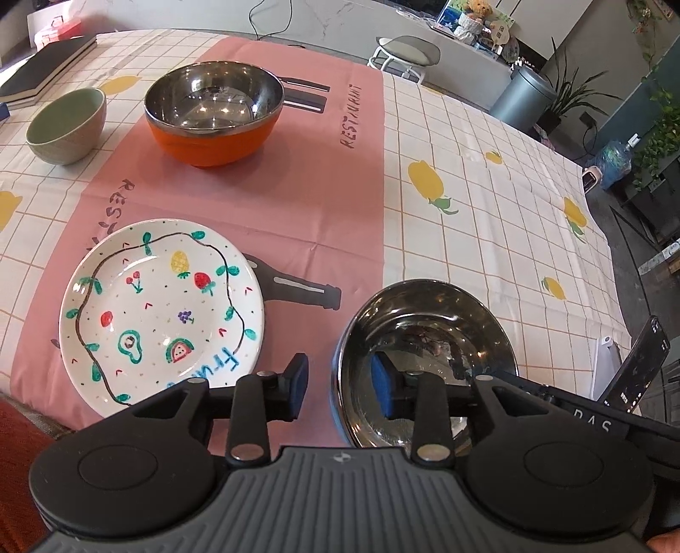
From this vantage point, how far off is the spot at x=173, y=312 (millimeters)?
188 millimeters
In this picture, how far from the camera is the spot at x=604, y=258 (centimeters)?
46.4 centimeters
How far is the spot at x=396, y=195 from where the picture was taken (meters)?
0.328 meters
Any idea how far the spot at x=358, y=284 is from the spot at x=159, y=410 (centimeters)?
20.5 centimeters
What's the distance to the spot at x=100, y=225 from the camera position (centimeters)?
21.5 centimeters
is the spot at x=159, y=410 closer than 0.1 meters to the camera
yes
